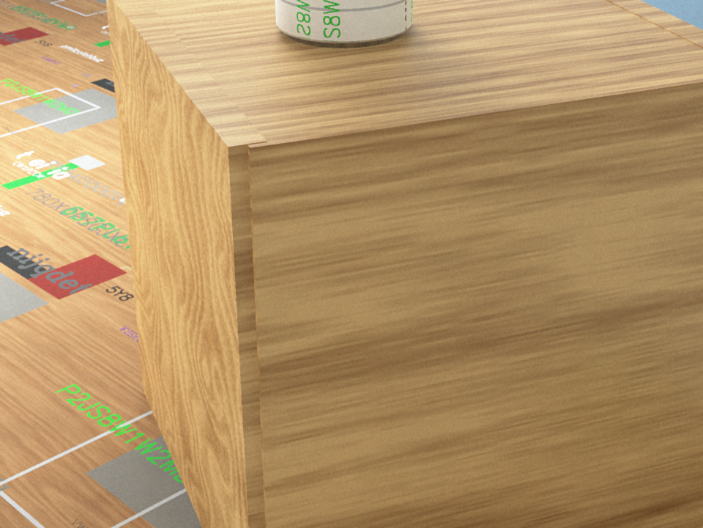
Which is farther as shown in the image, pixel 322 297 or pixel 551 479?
pixel 551 479

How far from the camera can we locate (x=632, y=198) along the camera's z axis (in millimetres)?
642

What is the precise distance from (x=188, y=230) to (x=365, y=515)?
173mm

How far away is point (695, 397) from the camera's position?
71.8cm

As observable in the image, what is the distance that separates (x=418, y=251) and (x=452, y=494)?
14.9 centimetres

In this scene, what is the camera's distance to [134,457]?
0.840m

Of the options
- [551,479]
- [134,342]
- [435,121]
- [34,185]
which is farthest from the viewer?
[34,185]

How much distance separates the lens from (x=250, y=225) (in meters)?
0.576

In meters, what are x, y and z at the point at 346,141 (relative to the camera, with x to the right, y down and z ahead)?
(-0.002, -0.054, 0.570)

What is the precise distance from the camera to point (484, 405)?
665 mm

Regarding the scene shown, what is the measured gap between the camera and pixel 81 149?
1310 mm

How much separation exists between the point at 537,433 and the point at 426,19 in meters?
0.235

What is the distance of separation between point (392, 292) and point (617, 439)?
17.9 cm

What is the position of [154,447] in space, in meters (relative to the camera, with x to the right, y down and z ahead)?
(-0.129, 0.120, 0.850)

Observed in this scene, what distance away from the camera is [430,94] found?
612 mm

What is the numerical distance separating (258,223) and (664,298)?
0.233 metres

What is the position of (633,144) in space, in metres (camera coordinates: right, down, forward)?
(0.137, -0.058, 0.627)

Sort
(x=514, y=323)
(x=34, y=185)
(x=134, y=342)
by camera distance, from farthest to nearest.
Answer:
(x=34, y=185) > (x=134, y=342) > (x=514, y=323)

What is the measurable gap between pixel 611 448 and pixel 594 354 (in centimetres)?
6.6

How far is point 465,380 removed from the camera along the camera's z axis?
0.654m

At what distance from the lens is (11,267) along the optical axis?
1080mm

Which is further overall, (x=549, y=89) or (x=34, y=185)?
(x=34, y=185)
